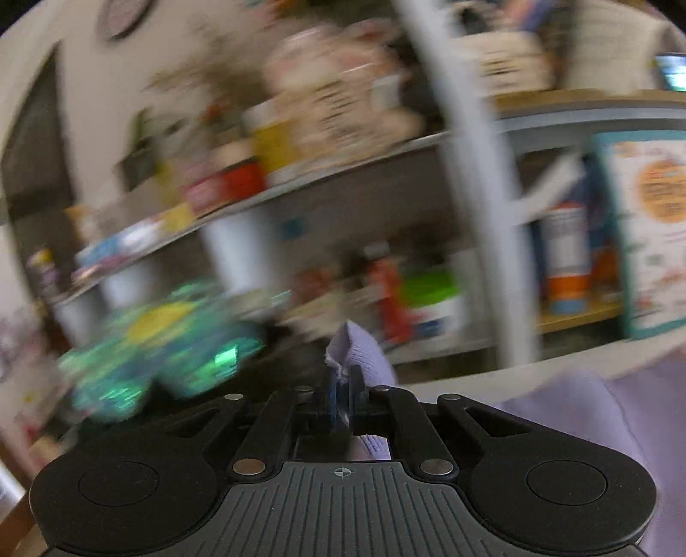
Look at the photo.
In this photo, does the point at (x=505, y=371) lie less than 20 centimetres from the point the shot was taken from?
nope

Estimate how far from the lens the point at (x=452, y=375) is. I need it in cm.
42 centimetres

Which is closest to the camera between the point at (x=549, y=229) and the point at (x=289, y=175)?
the point at (x=549, y=229)

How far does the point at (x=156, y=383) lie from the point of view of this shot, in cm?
31 centimetres

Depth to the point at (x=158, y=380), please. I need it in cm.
31 centimetres

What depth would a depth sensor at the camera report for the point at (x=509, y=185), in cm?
30 centimetres

